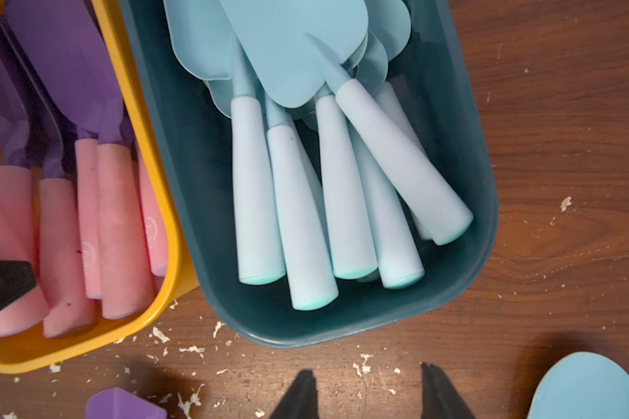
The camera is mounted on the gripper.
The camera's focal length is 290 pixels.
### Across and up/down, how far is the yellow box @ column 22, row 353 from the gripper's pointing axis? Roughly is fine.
Left 20 cm, down 6 cm

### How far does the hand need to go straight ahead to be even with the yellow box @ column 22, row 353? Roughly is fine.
6 cm

